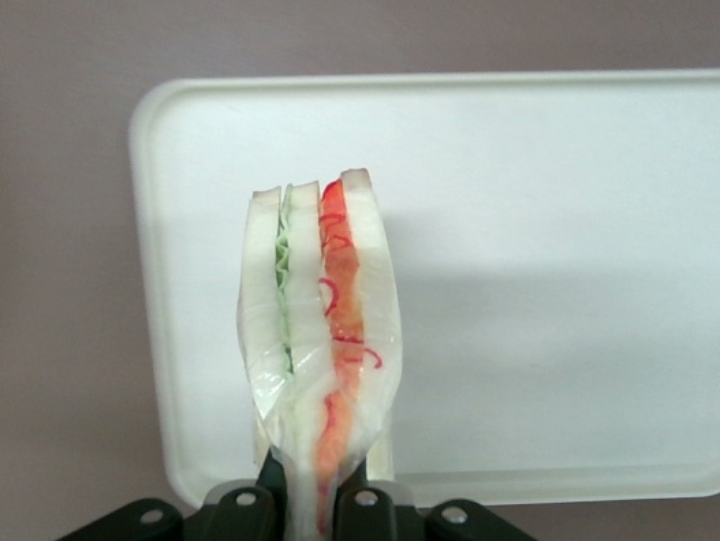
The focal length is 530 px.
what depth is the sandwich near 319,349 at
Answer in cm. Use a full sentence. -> The depth of the sandwich near 319,349 is 14.1 cm.
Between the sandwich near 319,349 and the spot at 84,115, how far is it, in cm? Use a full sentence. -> The Euclidean distance from the spot at 84,115 to the sandwich near 319,349 measures 24.7 cm.
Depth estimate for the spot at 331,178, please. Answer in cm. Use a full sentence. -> Seen from the camera, the spot at 331,178 lies at a depth of 31.2 cm.
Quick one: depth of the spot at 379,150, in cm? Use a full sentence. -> Looking through the camera, the spot at 379,150 is about 31.1 cm away.
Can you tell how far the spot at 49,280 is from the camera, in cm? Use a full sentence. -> From where the picture was taken, the spot at 49,280 is about 32.3 cm away.
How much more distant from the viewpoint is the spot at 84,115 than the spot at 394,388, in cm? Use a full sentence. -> The depth of the spot at 84,115 minus the depth of the spot at 394,388 comes out to 16.5 cm.
